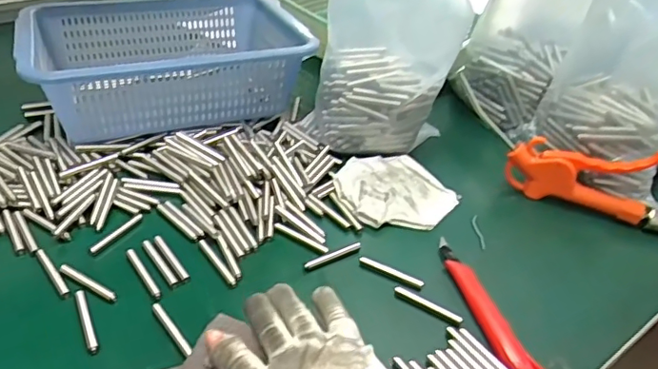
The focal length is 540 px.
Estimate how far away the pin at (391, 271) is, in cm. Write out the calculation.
Endpoints: (358, 259), (423, 287)
Real span ≈ 6.1 cm
Apparent span = √((423 - 358)² + (287 - 259)²) = 71 px
Distance = focal length · real span / apparent span = 540 · 6.1 / 71 = 46.4 cm
